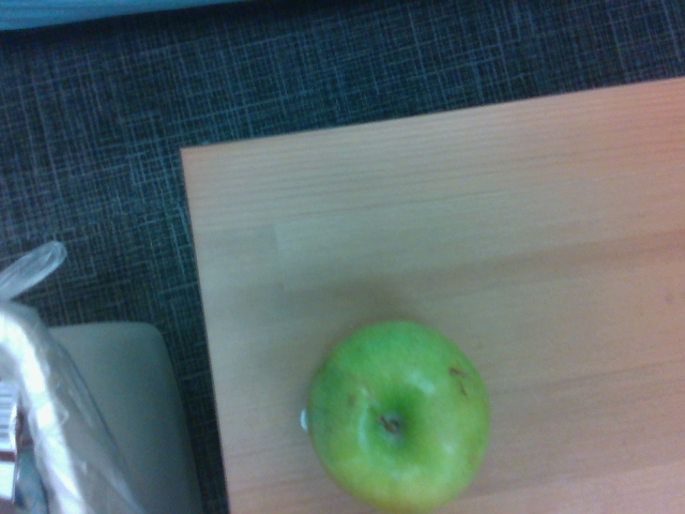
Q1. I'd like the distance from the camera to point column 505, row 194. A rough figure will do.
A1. About 12 inches from the camera.

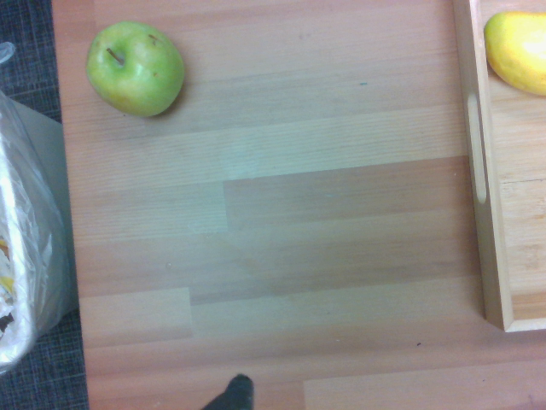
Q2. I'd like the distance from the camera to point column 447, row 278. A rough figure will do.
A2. About 17 inches from the camera.

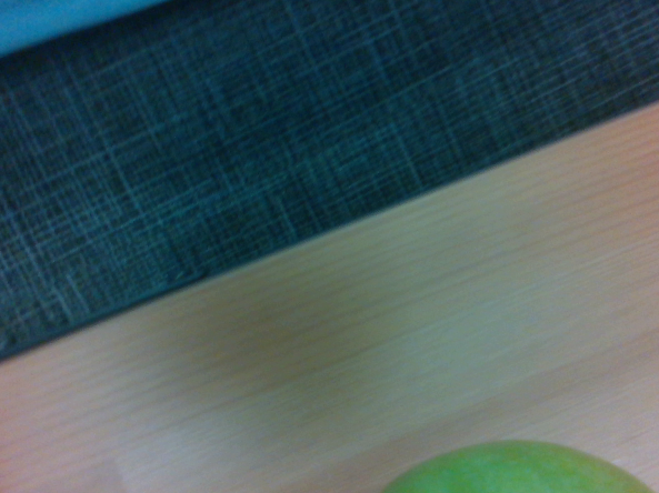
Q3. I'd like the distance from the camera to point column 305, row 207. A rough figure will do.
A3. About 26 inches from the camera.

